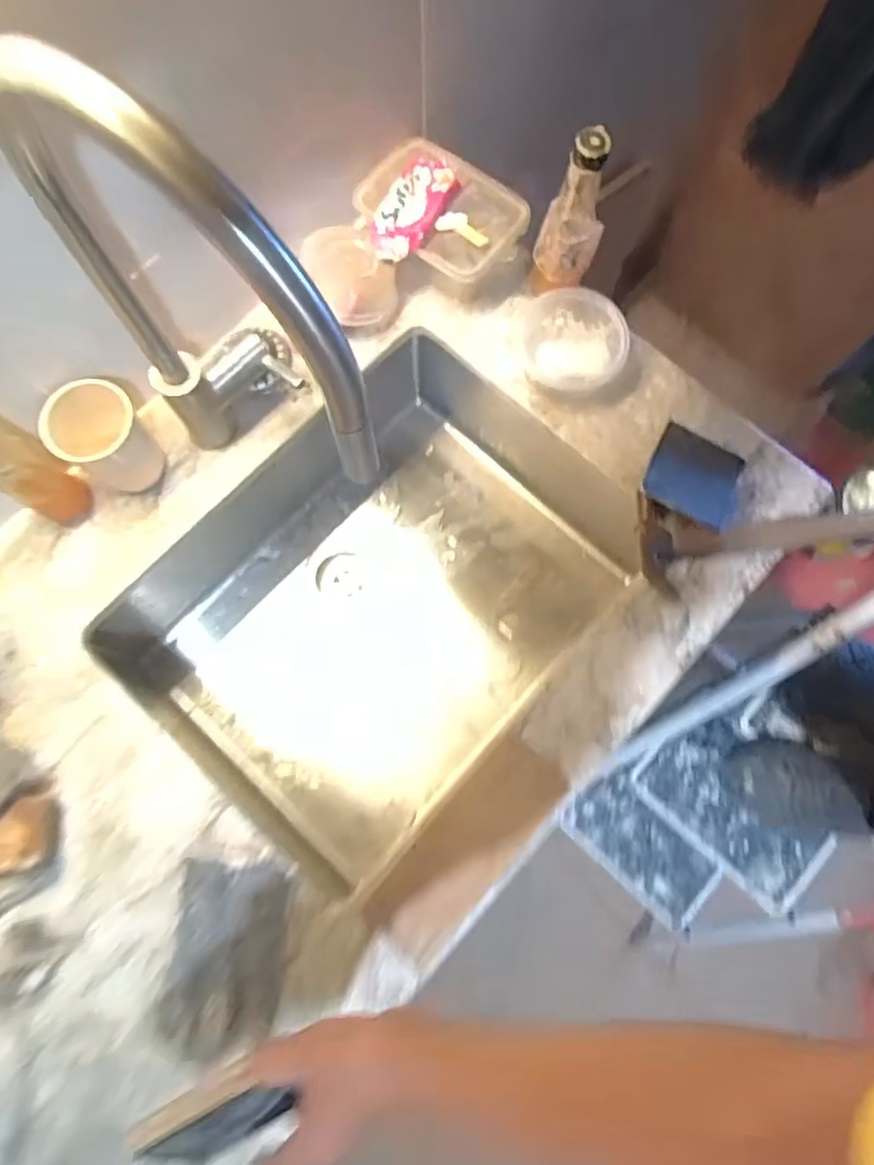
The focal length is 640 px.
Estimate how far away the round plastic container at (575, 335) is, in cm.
70.2
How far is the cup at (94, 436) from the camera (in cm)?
62.4
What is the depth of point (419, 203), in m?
0.676
